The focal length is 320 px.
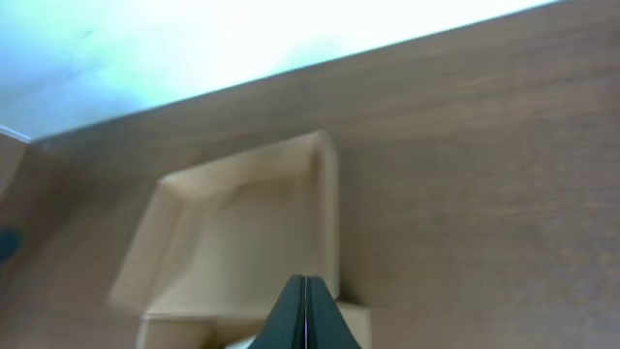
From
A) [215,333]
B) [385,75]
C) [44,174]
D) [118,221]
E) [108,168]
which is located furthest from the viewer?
[44,174]

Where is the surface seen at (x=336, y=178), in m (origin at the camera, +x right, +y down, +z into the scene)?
(0.035, 0.007, 0.376)

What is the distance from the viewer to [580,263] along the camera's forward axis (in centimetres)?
25.0

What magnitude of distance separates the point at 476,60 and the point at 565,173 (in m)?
0.156

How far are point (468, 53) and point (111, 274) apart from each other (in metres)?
0.582

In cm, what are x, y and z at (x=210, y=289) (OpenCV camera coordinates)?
(-8.6, 10.3, 27.9)

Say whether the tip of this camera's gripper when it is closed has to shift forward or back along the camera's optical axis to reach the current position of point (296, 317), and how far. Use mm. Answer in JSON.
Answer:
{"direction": "back", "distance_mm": 27}

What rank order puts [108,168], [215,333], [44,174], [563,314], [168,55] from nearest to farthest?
[563,314] < [215,333] < [168,55] < [108,168] < [44,174]

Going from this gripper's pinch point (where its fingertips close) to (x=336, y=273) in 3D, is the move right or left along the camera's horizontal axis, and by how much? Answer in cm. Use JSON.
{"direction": "right", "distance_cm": 3.1}

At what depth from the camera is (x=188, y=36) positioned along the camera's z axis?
451mm

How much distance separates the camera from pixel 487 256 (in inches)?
11.00

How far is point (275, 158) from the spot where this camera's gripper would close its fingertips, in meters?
0.222

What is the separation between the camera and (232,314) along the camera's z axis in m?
0.257

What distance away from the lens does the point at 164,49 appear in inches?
18.81

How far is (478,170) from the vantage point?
0.311 m

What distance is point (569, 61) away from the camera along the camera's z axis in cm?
31.4

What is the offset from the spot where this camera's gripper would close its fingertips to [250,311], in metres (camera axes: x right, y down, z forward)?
(-0.045, 0.076, 0.156)

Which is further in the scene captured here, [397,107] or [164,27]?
[164,27]

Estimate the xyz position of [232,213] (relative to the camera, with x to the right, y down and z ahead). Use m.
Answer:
(-0.076, 0.041, 0.318)

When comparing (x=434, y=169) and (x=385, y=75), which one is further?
(x=385, y=75)

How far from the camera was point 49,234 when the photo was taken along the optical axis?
1.959 ft

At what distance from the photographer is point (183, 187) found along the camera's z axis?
35.0cm

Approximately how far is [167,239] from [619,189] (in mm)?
416

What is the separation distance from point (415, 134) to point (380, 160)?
0.159ft

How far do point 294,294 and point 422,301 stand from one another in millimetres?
252

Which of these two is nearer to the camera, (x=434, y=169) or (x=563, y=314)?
(x=563, y=314)

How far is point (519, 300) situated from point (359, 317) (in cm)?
13.7
